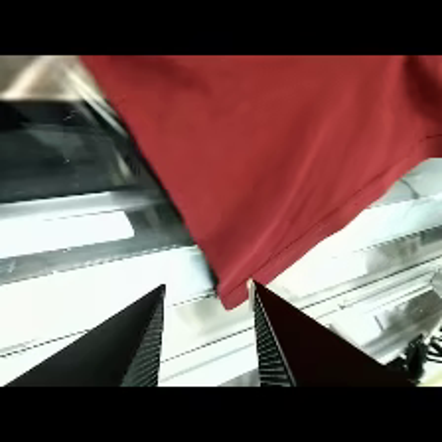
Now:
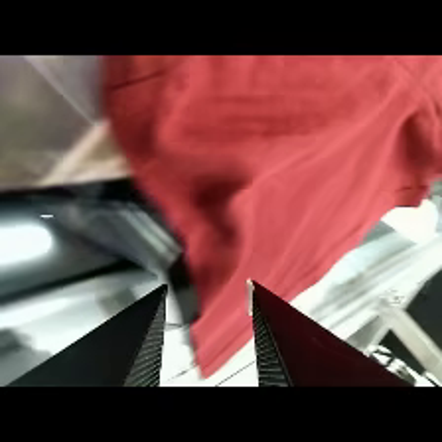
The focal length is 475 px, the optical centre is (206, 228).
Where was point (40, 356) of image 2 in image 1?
[47, 250]
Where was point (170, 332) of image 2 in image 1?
[175, 255]
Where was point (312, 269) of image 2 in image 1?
[331, 216]
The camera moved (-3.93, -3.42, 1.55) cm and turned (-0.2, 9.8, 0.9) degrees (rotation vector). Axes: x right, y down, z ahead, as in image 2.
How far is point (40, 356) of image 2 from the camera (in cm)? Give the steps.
In image 1: (47, 250)
Lens distortion: small
With the camera's turn undone = (47, 250) rotated by (0.2, -9.8, -0.9) degrees = (-49, 253)
Shift in y = 253 − 356 = -103 px
Pixels from centre = 253 − 228 = 25 px
Depth = (focal length × move down − pixels from centre × move ahead) / shift = (475 × (-3.42) − 25 × 1.55) / (-103) = (-1624.5 − 38.75) / (-103) = -1663.25 / (-103) = 16.1 cm
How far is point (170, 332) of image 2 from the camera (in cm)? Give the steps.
In image 1: (175, 255)
Lens distortion: small
With the camera's turn undone = (175, 255) rotated by (0.2, -9.8, -0.9) degrees = (92, 255)
Shift in x = 92 − 170 = -78 px
Pixels from centre = 92 − 206 = -114 px
Depth = (focal length × move right − pixels from centre × move ahead) / shift = (475 × (-3.93) − (-114) × 1.55) / (-78) = (-1866.75 − (-176.7)) / (-78) = -1690.05 / (-78) = 21.7 cm
